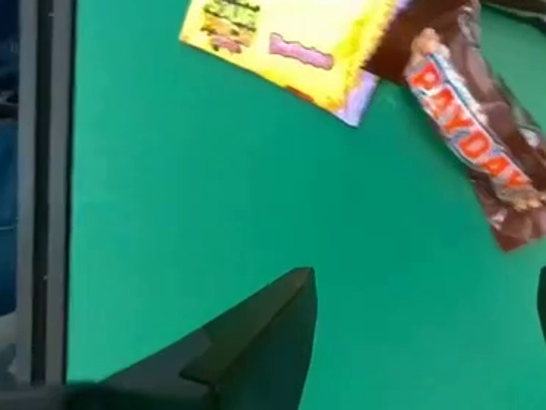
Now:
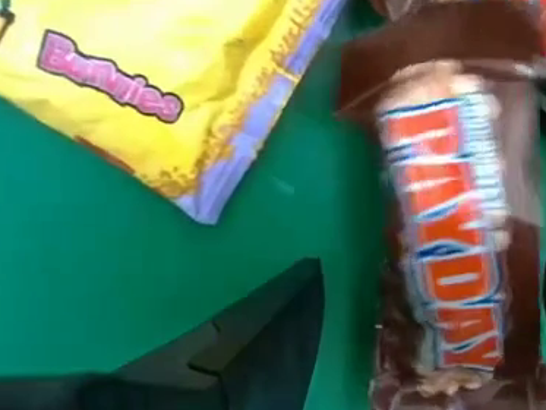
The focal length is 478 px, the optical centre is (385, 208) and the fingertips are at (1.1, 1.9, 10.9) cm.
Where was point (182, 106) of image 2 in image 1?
[333, 60]
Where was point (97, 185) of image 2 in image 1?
[297, 113]
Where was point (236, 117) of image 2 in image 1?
[362, 63]
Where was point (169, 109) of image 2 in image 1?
[327, 62]
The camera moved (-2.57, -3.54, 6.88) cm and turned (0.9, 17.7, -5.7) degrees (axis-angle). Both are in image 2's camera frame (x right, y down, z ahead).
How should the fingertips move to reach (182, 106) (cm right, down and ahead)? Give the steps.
Same point in image 1: (333, 60)
Lens distortion: small
Corrected for the turn = (333, 60) rotated by (-0.9, -17.7, 5.7) degrees = (191, 44)
Parallax in y = 44 - 106 = -62 px
Pixels from centre = 44 - 208 = -164 px
Depth = (focal length * move down - pixels from centre * move ahead) / parallax = (478 * (-3.54) - (-164) * 6.88) / (-62) = (-1692.12 - (-1128.32)) / (-62) = -563.8 / (-62) = 9.1 cm
Right of the camera = (x - centre x) * depth / focal length = (182 - 385) * 9.1 / 478 = -3.9 cm
Down from the camera = (y - centre y) * depth / focal length = (106 - 208) * 9.1 / 478 = -1.9 cm
Offset = (right, down, depth) - fingertips = (-3.9, -1.9, 9.1) - (1.1, 1.9, 10.9) = (-5.0, -3.8, -1.8) cm
Is that point where the fingertips would close? no
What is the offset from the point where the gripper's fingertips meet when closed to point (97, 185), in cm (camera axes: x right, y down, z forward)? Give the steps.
Same point in image 1: (297, 113)
Lens distortion: small
Corrected for the turn = (297, 113) rotated by (-0.9, -17.7, 5.7) degrees = (142, 94)
Parallax in y = 94 - 185 = -91 px
Pixels from centre = 94 - 208 = -114 px
Depth = (focal length * move down - pixels from centre * move ahead) / parallax = (478 * (-3.54) - (-114) * 6.88) / (-91) = (-1692.12 - (-784.32)) / (-91) = -907.8 / (-91) = 10.0 cm
Right of the camera = (x - centre x) * depth / focal length = (97 - 385) * 10.0 / 478 = -6.0 cm
Down from the camera = (y - centre y) * depth / focal length = (185 - 208) * 10.0 / 478 = -0.5 cm
Offset = (right, down, depth) - fingertips = (-6.0, -0.5, 10.0) - (1.1, 1.9, 10.9) = (-7.1, -2.4, -0.9) cm
Is that point where the fingertips would close? no
